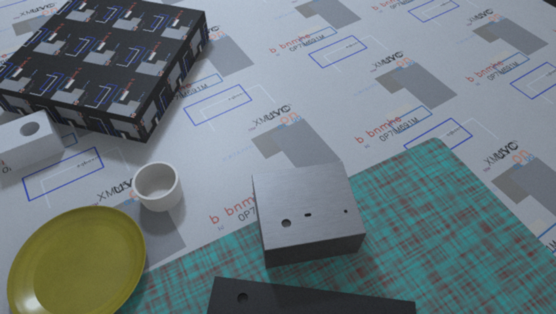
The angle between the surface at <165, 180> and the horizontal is 0 degrees.
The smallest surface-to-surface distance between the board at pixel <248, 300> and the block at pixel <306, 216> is 1.7 centimetres.
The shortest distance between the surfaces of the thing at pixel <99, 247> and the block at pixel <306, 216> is 12.7 centimetres.
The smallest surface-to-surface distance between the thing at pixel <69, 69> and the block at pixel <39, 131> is 0.6 centimetres.
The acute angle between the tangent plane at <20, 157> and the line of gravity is 0 degrees.
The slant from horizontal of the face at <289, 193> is 0 degrees.
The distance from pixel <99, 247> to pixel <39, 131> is 17.9 centimetres.
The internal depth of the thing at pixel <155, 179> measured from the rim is 2.7 centimetres.
